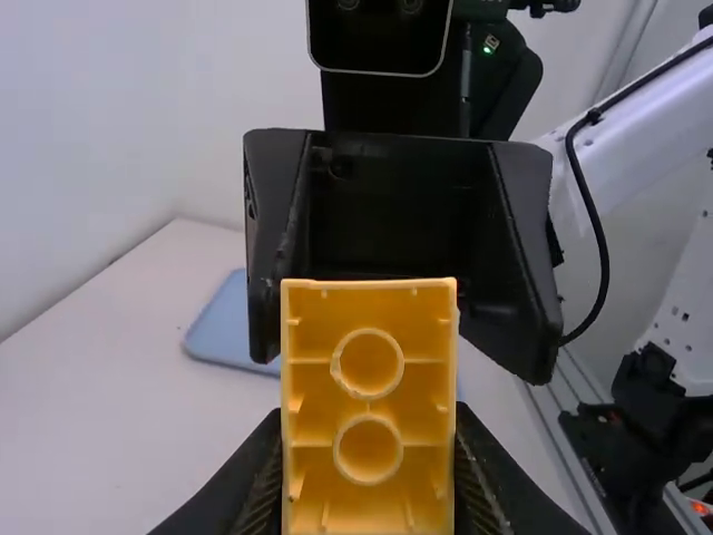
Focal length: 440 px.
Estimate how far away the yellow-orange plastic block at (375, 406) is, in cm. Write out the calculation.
Real span ≈ 3.1 cm
Edge pixels: (282, 406), (455, 406)
Apparent span = 455 − 282 = 173 px
Depth = focal length × real span ÷ apparent span = 440 × 3.1 ÷ 173 = 7.9 cm
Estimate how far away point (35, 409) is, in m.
0.425
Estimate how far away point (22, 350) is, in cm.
49.0
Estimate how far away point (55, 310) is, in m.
0.567
